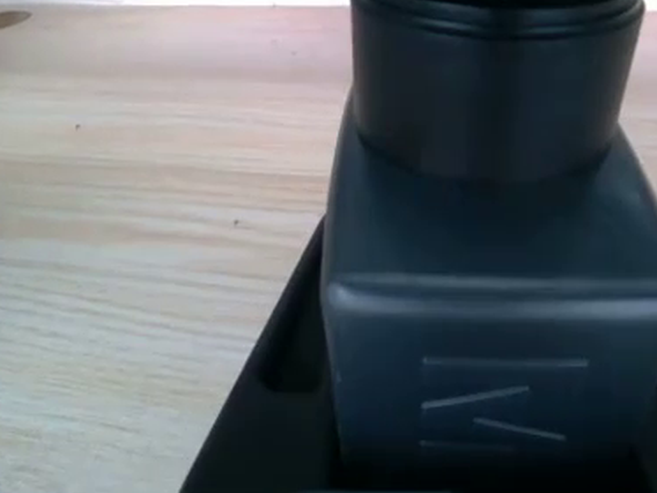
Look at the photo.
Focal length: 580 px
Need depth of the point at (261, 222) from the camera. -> 9.5 in
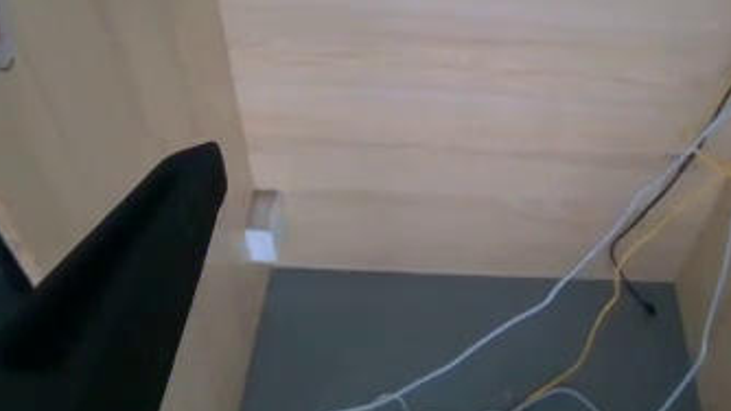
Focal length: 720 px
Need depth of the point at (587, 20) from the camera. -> 36.3 in
